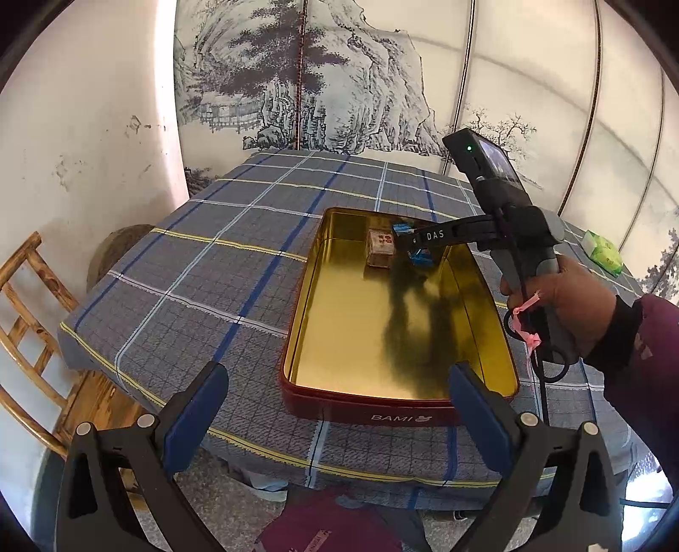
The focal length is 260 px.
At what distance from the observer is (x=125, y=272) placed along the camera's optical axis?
0.273 meters

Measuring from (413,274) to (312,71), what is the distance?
72.0 centimetres

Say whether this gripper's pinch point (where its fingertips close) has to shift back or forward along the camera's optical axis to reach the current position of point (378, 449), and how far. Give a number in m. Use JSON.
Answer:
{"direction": "forward", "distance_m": 0.034}

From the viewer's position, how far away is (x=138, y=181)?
27.92 inches

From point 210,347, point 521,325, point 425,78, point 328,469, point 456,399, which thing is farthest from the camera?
point 425,78

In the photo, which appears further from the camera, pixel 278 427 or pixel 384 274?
pixel 384 274

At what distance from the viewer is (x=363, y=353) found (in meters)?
0.228

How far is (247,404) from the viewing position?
18.3 cm

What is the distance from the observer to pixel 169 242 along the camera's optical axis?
0.326 m

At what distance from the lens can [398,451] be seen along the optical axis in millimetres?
163

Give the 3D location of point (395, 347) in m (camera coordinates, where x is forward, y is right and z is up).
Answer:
(0.235, 0.054, -0.054)

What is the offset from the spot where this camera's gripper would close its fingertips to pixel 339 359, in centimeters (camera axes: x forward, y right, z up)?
(9.1, 0.2, -2.6)

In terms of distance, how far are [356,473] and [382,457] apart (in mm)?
22

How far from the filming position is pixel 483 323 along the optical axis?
227 mm

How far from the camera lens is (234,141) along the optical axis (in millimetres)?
771

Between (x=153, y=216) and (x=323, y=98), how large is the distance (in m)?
0.790

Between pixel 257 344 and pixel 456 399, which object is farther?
pixel 257 344

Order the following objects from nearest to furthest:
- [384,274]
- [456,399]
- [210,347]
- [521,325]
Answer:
[456,399] → [521,325] → [210,347] → [384,274]

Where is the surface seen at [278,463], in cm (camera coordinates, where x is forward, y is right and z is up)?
(15.8, -4.4, -12.8)

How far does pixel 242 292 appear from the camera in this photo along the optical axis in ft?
0.880

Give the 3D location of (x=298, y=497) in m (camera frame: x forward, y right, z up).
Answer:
(0.199, -0.039, -0.208)

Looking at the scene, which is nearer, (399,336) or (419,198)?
(399,336)

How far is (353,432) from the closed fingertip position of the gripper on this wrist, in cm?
8.6

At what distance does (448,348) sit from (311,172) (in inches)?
18.82

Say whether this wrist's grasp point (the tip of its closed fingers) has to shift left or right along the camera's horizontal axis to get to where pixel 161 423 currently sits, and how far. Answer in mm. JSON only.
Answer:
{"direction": "left", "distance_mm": 54}

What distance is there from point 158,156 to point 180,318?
951 millimetres

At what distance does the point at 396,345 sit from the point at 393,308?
47 millimetres
